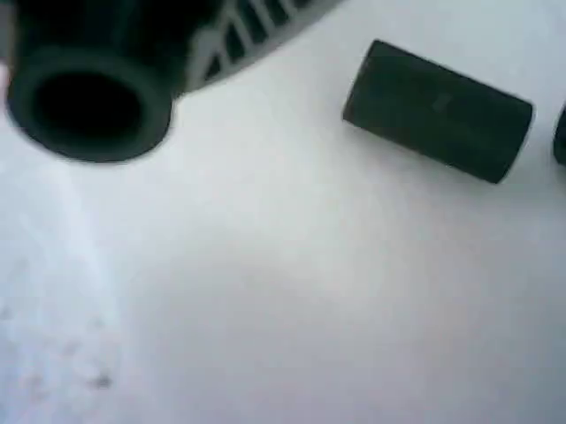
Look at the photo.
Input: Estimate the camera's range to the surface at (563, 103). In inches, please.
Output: about 6.1 inches
